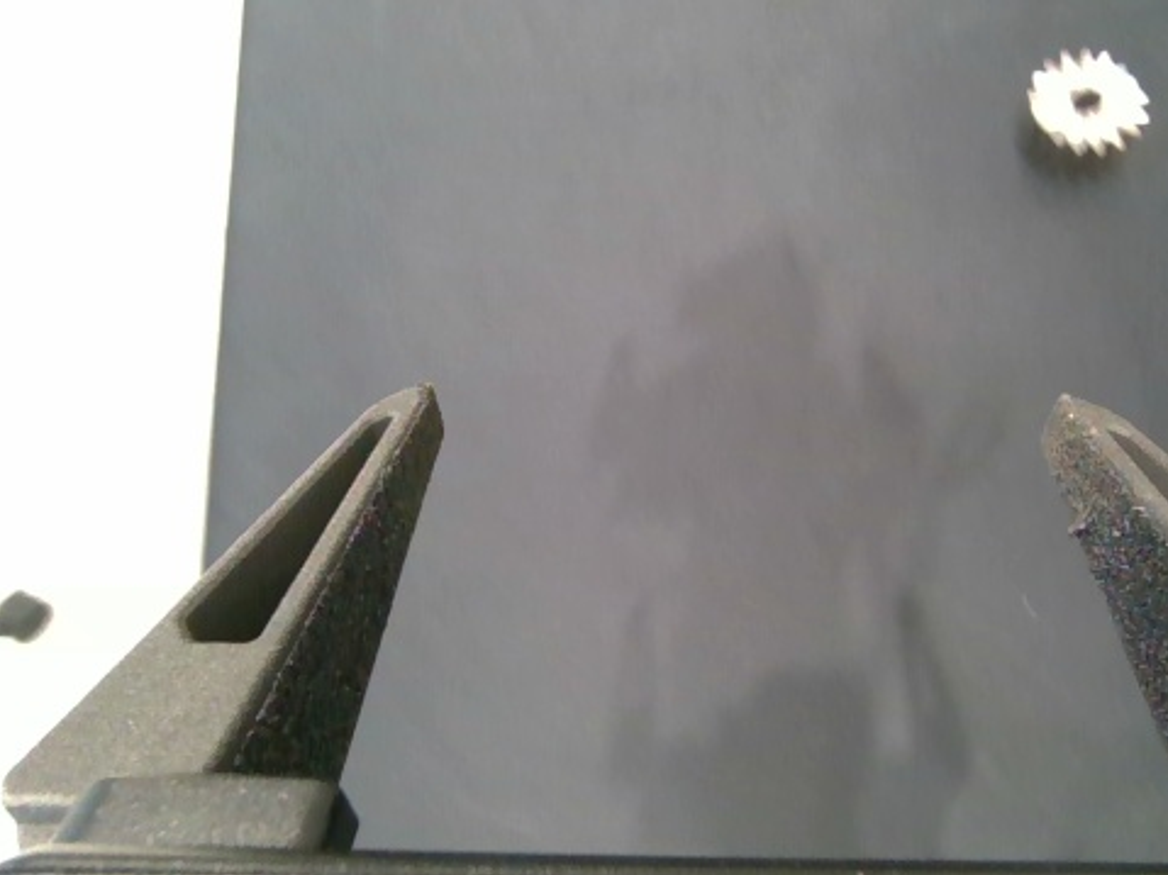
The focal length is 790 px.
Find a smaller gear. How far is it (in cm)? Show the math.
Location: (1086, 96)
Opposite edges: (1046, 62), (1126, 142)
Span in pixels = √((1126 - 1046)² + (142 - 62)²) = 113 px
True span ≈ 4.5 cm
Depth = focal length · true span / span in pixels = 790 · 4.5 / 113 = 31.5 cm
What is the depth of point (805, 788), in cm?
29.4
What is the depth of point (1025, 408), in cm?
31.3
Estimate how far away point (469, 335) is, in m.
0.358
